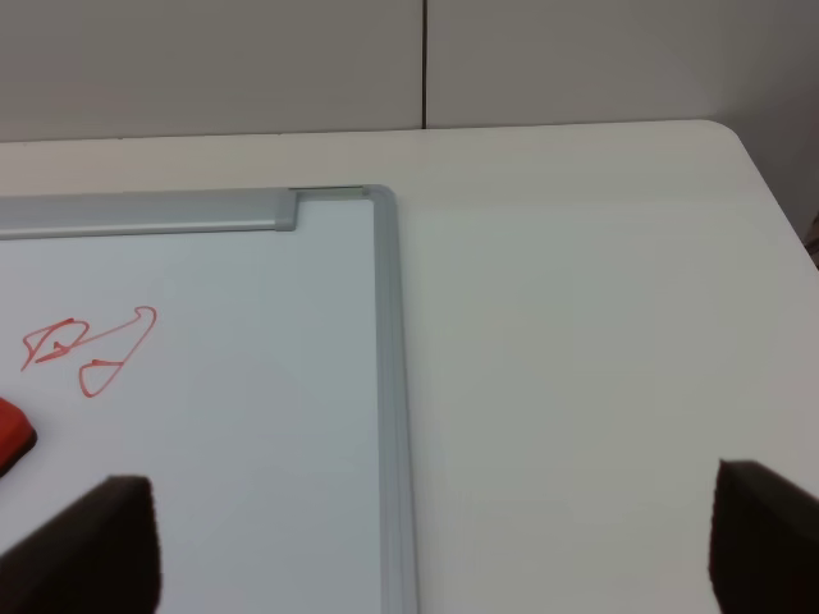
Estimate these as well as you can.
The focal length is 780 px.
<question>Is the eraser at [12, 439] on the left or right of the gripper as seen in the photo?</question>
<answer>left</answer>
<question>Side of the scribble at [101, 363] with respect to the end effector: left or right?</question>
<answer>left</answer>
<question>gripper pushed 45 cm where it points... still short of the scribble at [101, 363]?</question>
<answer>no</answer>
